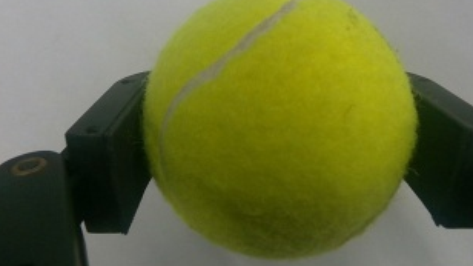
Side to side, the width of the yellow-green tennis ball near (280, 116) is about 6.3 cm.
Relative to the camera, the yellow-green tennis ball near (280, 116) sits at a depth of 6.6 cm.
